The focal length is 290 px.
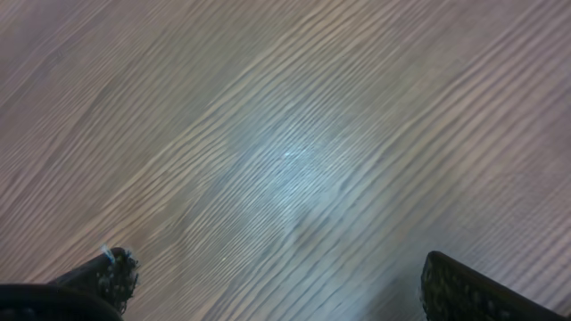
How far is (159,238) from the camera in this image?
31.6 cm

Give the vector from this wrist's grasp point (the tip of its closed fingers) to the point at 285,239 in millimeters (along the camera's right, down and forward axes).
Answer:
(3, 46, 195)

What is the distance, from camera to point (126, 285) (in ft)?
0.297

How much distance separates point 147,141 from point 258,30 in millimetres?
182

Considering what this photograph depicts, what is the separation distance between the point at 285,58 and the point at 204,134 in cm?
12.4

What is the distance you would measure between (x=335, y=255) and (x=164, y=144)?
22.4cm

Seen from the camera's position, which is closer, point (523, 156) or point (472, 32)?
point (523, 156)

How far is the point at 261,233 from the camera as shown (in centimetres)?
29.6

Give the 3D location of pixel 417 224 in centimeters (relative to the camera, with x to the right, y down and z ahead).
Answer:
(12.6, 6.1, 26.9)

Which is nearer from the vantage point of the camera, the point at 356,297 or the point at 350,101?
the point at 356,297

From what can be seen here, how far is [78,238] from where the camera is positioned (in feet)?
1.100

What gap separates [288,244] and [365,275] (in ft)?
0.256

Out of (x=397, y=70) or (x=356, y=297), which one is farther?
(x=397, y=70)

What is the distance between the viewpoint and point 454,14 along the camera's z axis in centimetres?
29.3

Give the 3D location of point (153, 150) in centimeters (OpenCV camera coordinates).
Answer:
(-15.0, -1.0, 33.4)

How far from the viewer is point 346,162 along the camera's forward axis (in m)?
0.290

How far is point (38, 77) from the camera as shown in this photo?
385 millimetres

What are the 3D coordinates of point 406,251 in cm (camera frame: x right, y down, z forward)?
(11.5, 8.6, 26.8)

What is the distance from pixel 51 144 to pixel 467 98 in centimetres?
48.3

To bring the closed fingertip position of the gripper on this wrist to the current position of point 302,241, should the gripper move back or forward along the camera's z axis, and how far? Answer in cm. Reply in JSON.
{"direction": "forward", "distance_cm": 19.2}

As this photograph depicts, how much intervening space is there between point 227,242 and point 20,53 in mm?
396

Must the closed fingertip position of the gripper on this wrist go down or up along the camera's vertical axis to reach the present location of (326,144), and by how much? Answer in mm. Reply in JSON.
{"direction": "up", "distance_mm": 50}

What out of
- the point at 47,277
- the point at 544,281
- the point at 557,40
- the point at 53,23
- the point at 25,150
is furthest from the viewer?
the point at 53,23

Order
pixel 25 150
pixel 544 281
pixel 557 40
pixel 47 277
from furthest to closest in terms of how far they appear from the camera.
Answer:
pixel 25 150, pixel 47 277, pixel 557 40, pixel 544 281

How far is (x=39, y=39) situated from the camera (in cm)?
39.4

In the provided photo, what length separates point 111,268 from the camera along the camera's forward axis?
0.083m

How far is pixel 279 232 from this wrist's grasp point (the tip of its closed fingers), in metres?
0.201
